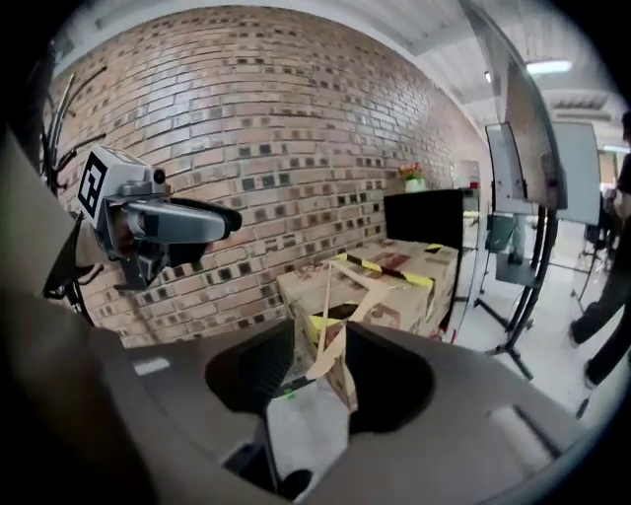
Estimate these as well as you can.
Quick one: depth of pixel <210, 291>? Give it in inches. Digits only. 19.1
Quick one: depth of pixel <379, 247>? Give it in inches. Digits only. 25.4
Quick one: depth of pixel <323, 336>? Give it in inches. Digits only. 10.3
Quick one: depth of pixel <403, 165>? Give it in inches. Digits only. 30.4
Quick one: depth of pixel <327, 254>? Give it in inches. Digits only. 26.0
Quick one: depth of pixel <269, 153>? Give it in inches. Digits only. 19.0
